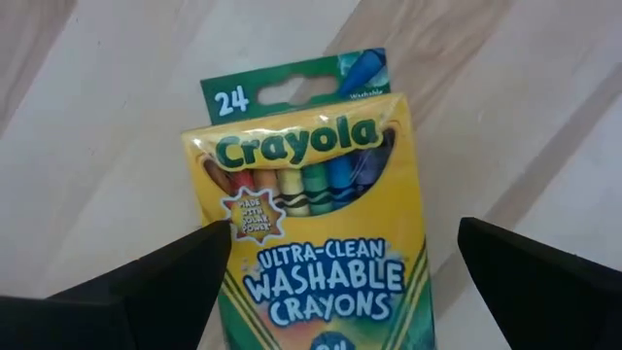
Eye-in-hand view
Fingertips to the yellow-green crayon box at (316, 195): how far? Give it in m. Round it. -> 0.02 meters.
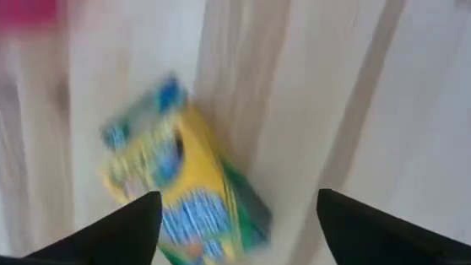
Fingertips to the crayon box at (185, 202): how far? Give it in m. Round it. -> 0.06 meters.
